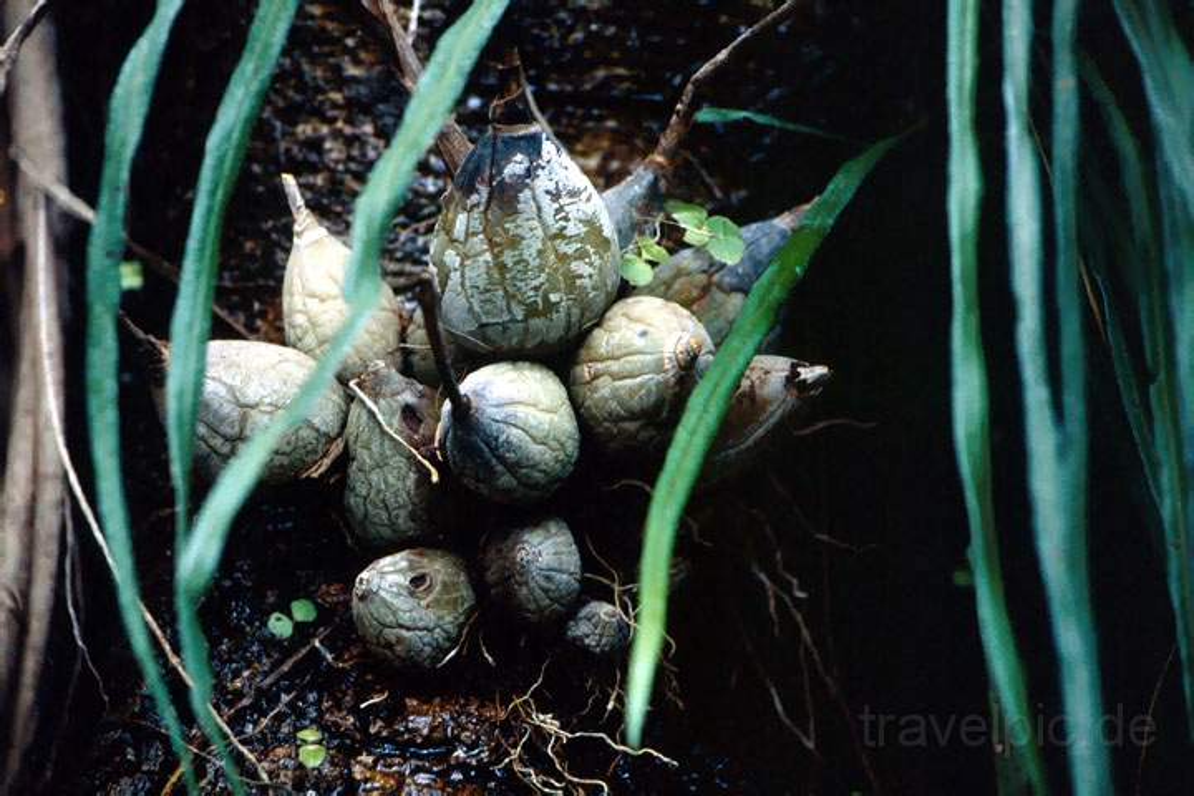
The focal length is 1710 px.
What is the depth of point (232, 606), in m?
0.488
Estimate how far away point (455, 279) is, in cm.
44.1
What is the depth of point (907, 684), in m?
0.526
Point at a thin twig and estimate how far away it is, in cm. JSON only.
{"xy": [90, 511], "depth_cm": 46.9}
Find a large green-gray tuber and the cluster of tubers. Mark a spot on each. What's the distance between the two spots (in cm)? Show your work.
Large green-gray tuber: pixel (523, 247), depth ≈ 43.6 cm
Cluster of tubers: pixel (506, 398), depth ≈ 43.8 cm
Gap in the image plane ≈ 3.9 cm
Depth gap = 43.8 - 43.6 = 0.2 cm
Total distance = sqrt(gap in the image plane^2 + depth gap^2) = sqrt(3.9^2 + 0.2^2) = 3.9 cm
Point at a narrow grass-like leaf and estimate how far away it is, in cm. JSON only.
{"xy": [710, 422], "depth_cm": 39.8}
